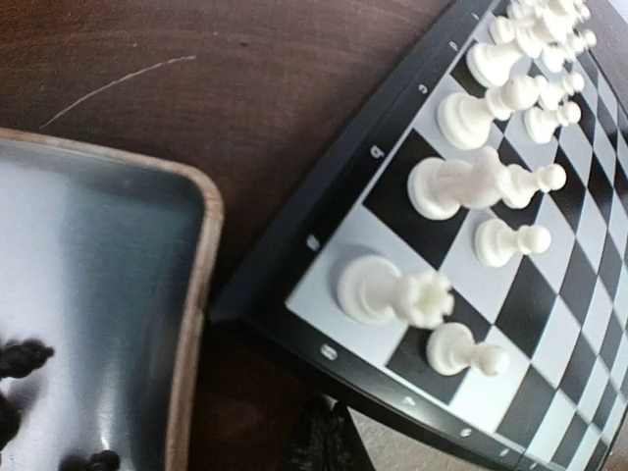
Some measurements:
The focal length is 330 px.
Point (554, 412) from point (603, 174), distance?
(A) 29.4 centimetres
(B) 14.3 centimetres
B

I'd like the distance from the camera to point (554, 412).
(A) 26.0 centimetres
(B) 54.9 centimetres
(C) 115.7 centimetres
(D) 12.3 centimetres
D

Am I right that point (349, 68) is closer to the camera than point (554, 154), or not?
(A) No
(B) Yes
B

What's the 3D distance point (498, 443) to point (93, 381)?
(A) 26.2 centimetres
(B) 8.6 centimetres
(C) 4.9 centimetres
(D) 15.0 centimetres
D

